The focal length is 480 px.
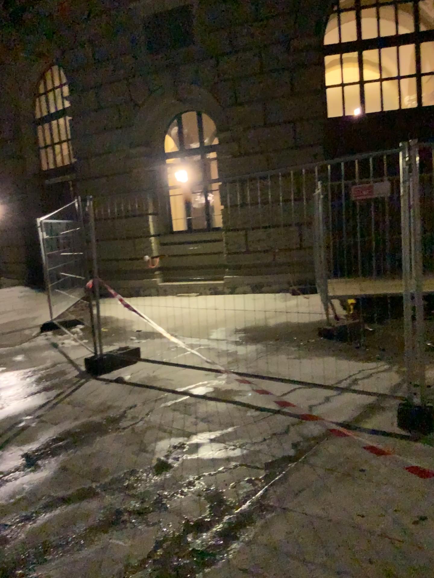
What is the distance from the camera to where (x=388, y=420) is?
3.27 m

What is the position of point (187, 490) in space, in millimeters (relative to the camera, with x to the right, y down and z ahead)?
(-162, 1182, 2742)

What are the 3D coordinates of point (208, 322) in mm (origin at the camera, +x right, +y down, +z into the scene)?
(-76, 379, 4535)

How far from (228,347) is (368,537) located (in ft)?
7.69

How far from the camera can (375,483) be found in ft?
8.66

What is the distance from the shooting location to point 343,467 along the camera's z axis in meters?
2.84

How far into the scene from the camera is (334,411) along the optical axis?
11.9 ft

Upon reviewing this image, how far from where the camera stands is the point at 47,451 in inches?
133

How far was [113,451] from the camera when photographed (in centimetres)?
331

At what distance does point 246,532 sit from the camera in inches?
92.0

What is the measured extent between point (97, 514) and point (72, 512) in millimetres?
150

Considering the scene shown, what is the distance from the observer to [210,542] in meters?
2.29

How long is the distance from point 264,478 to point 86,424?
167cm

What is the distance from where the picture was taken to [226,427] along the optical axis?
359 cm

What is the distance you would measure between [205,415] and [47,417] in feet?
4.41

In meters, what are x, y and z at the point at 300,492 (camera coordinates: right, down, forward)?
(0.46, 1.15, 2.63)
